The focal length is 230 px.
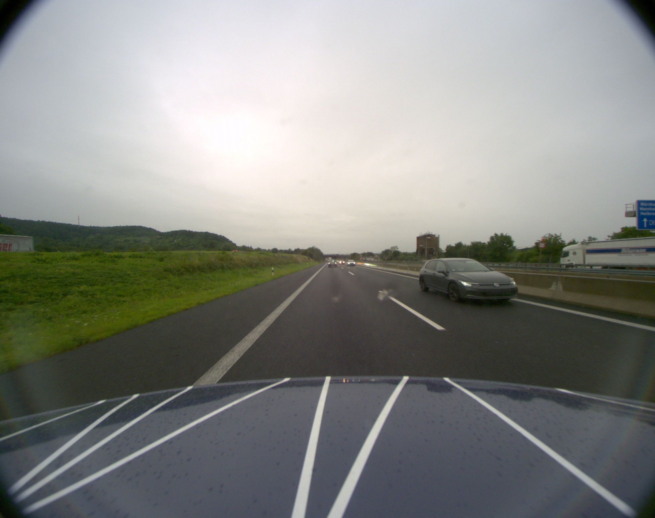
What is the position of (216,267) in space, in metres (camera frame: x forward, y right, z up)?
(19.90, -9.72, -0.53)

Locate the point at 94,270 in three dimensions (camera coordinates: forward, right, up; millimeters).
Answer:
(11130, -11325, -416)

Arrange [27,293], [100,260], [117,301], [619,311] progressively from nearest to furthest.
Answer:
1. [619,311]
2. [27,293]
3. [117,301]
4. [100,260]

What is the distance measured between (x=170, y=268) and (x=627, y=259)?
4281 centimetres

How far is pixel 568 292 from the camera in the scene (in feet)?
22.9

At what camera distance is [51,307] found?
746 cm

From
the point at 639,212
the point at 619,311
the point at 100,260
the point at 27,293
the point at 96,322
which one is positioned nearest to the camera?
the point at 619,311

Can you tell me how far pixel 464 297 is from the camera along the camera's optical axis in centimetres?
814

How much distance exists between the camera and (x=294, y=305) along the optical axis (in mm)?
8610

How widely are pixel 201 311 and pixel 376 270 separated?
25254 mm

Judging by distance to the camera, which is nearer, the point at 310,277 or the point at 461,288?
the point at 461,288

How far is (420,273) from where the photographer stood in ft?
34.8

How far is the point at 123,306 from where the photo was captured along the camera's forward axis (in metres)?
8.83

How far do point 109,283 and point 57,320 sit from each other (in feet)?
13.0

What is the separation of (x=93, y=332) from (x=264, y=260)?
2992 cm

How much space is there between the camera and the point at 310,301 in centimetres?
936

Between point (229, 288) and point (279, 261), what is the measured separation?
98.1 feet

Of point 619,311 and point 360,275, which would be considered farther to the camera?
point 360,275

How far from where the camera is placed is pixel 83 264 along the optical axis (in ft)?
42.1

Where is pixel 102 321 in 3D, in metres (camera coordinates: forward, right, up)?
(6.69, -6.57, -1.74)

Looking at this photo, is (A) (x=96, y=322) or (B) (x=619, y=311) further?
(A) (x=96, y=322)

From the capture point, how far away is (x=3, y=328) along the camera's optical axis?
584cm

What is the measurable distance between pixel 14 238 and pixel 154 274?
32.3 metres
